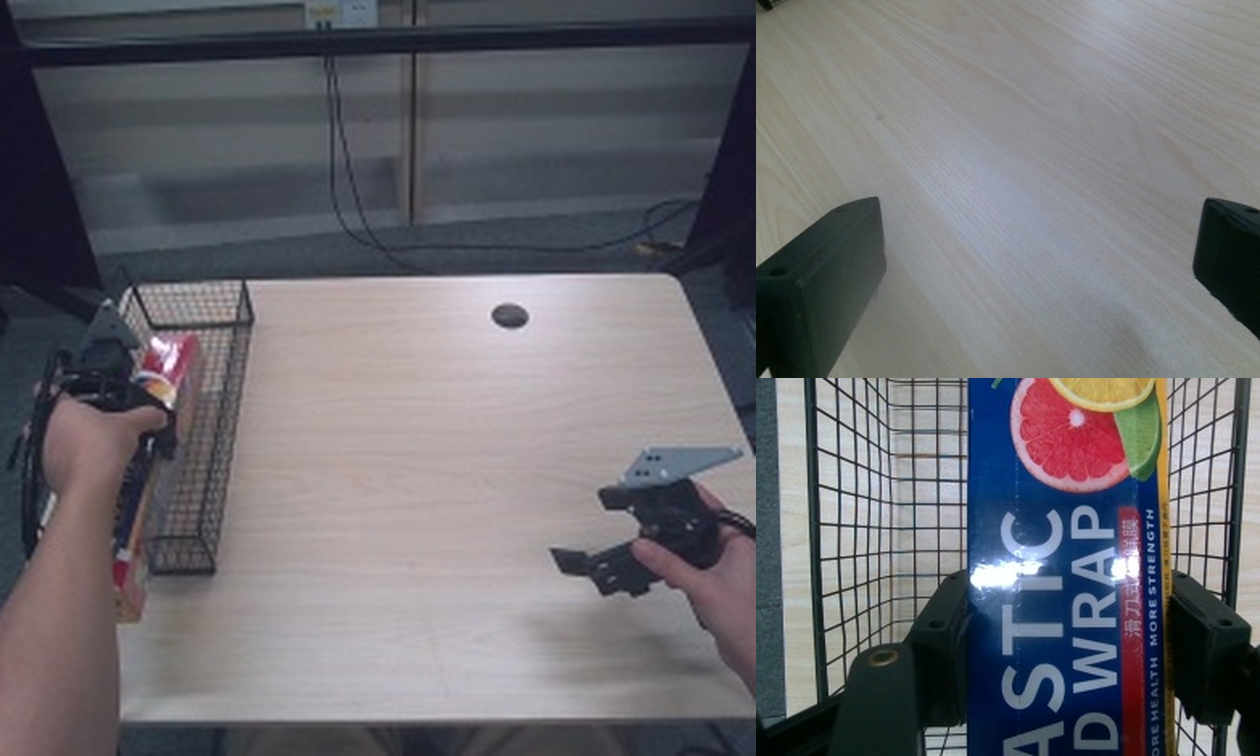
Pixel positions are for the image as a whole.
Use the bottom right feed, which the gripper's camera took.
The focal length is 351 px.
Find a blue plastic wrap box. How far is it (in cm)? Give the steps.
Position in the image: (1064, 578)
Endpoints: (967, 570), (1170, 570)
Size in pixels = 1170 - 967 = 203 px
Actual size ≈ 4.6 cm
Distance from the camera = focal length × actual size / size in pixels = 351 × 4.6 / 203 = 8.0 cm
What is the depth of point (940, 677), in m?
0.07
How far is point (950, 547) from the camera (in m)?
0.20
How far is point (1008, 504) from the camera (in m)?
0.08
